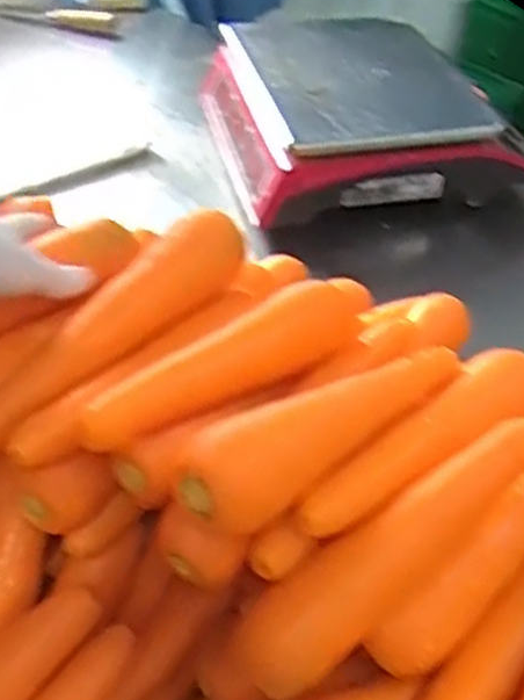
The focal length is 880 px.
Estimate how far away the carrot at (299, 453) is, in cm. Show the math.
Edges: (209, 521), (441, 348)
True size ≈ 14.0 cm
Size in the image = sqrt((441 - 209)^2 + (521 - 348)^2) = 289 px
Distance = focal length * true size / size in the image = 880 * 14.0 / 289 = 42.6 cm
